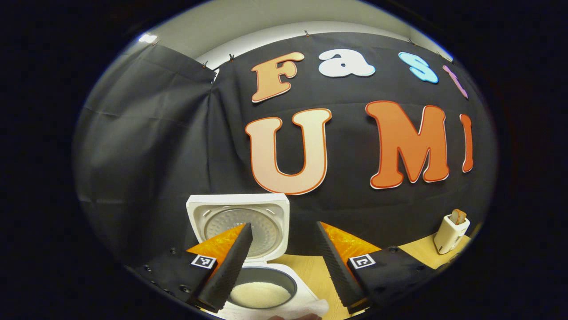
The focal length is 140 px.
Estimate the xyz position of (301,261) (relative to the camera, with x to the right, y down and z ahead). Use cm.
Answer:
(8.3, 51.2, 50.3)

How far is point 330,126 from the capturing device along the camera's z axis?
42.6 cm

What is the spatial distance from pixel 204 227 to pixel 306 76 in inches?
27.20

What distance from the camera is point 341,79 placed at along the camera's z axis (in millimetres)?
421

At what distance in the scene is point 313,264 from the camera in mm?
473

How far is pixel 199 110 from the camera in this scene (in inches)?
27.39

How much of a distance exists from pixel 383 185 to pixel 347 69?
509mm

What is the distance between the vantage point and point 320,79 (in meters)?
0.457

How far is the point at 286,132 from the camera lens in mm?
501

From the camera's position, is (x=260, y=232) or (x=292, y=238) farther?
(x=292, y=238)

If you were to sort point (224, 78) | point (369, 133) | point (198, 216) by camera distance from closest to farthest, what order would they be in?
point (198, 216)
point (369, 133)
point (224, 78)

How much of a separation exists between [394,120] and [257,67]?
739 mm

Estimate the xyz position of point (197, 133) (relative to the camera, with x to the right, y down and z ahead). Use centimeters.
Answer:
(-48.1, -18.5, 67.2)

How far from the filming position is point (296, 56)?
20.59 inches

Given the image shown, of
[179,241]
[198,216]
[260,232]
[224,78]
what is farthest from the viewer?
[224,78]

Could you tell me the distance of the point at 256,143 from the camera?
56.5cm

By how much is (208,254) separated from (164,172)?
626 mm

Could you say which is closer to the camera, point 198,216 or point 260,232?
point 198,216

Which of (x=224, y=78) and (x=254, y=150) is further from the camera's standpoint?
(x=224, y=78)

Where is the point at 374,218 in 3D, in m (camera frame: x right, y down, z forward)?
(0.314, 0.216, 0.384)

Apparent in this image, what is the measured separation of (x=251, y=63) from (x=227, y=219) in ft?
3.023

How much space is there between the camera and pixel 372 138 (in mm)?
374

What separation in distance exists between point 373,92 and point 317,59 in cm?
32.6
